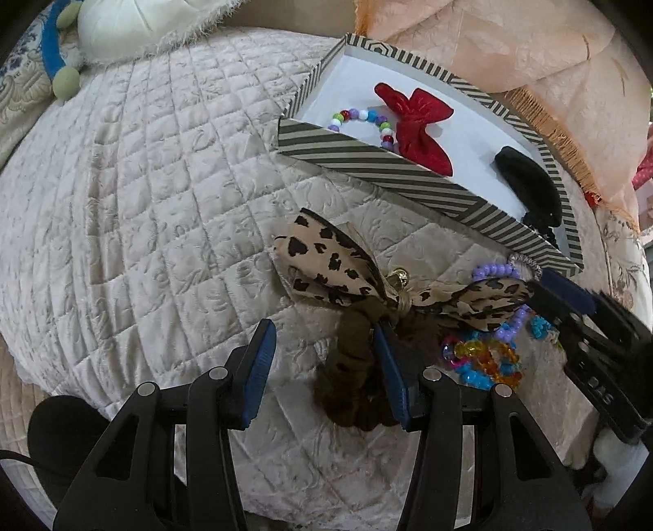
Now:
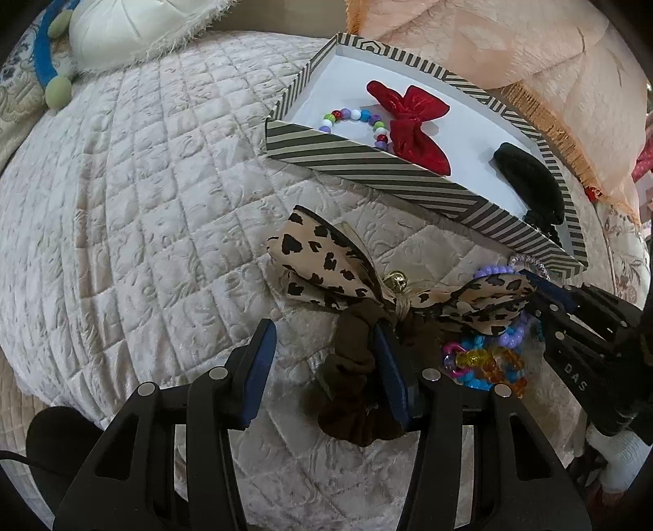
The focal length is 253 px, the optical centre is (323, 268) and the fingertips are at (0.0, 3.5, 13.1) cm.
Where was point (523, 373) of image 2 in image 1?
[518, 368]
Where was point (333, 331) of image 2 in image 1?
[337, 325]
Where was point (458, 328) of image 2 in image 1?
[456, 324]
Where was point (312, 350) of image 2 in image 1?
[318, 337]
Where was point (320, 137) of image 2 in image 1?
[329, 136]
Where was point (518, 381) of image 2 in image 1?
[513, 375]
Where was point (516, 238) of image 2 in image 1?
[514, 238]
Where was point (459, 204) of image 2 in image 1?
[460, 203]
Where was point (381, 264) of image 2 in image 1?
[385, 258]
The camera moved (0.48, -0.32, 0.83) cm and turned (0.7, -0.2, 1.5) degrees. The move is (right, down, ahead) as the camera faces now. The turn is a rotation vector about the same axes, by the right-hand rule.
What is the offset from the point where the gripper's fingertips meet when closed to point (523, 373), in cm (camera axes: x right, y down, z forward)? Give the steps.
In image 1: (518, 368)
Lens distortion: too large to triangulate
Depth ≈ 12.1 cm
Right of the camera ≈ 13.8 cm
Down from the camera ≈ 7.3 cm
From the fingertips = (right, down, depth) - fingertips = (13.8, 7.3, 12.1) - (0.0, 3.5, 13.1) = (13.8, 3.8, -1.0) cm
Would the fingertips close on that exact spot? no
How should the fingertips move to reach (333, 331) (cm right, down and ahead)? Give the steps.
In image 1: (337, 325)
Lens distortion: small
With the camera's turn undone = (337, 325) rotated by (-0.7, 0.2, -1.5) degrees = (339, 328)
Shift in x = 339 - 333 = 6 px, too small to triangulate
Depth ≈ 13.0 cm
Right of the camera = (x - centre x) * depth / focal length = (333 - 323) * 13.0 / 253 = 0.5 cm
Down from the camera = (y - centre y) * depth / focal length = (331 - 268) * 13.0 / 253 = 3.2 cm
From the fingertips = (right, down, depth) - fingertips = (0.5, 3.2, 13.0) - (0.0, 3.5, 13.1) = (0.5, -0.3, -0.1) cm
Would the fingertips close on that exact spot? yes
